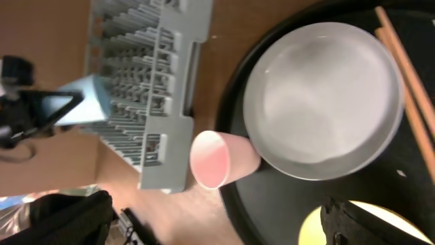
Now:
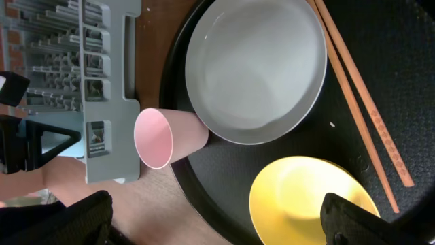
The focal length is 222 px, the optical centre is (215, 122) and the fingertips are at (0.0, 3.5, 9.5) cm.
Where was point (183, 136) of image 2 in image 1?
[237, 161]
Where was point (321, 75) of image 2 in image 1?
[391, 121]
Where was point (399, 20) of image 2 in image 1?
out of view
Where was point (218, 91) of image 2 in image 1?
[275, 121]
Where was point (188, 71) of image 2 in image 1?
[247, 99]
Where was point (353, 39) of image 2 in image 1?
out of view
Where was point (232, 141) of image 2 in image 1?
[284, 172]
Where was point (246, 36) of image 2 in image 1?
[310, 73]
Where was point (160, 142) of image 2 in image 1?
[214, 164]
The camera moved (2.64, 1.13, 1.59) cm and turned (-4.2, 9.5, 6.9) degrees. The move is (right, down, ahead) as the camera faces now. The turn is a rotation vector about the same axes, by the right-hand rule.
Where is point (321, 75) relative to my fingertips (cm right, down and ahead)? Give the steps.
Match in image 1: (391, 121)
Lens distortion: small, but the point shifts too little to triangulate reliably
Depth ≈ 22.2 cm
Right of the camera = (x − centre x) × depth / focal length = (321 − 215) × 22.2 / 222 = 10.6 cm
Down from the camera = (y − centre y) × depth / focal length = (75 − 122) × 22.2 / 222 = -4.7 cm
From the fingertips = (right, down, depth) − fingertips = (10.6, -4.7, 22.2) − (0.0, 3.5, 9.5) = (10.6, -8.2, 12.7) cm
Between the fingers? no
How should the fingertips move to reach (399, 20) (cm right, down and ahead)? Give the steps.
Match in image 1: out of view, so can't triangulate
Depth ≈ 19.1 cm
Right of the camera ≈ 16.1 cm
Down from the camera ≈ -8.9 cm
From the fingertips = (right, down, depth) − fingertips = (16.1, -8.9, 19.1) − (0.0, 3.5, 9.5) = (16.1, -12.4, 9.6) cm
Between the fingers? no
